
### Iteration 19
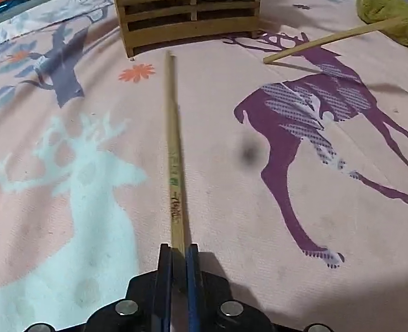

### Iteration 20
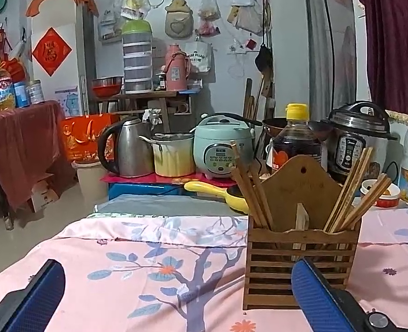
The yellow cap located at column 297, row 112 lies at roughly 379 mm from the camera.
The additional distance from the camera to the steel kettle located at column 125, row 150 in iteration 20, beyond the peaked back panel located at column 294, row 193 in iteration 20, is 660 mm.
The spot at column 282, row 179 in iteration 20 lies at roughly 369 mm from the camera.
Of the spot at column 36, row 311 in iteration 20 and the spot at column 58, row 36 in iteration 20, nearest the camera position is the spot at column 36, row 311 in iteration 20.
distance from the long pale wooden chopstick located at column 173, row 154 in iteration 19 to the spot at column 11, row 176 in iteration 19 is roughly 107 mm
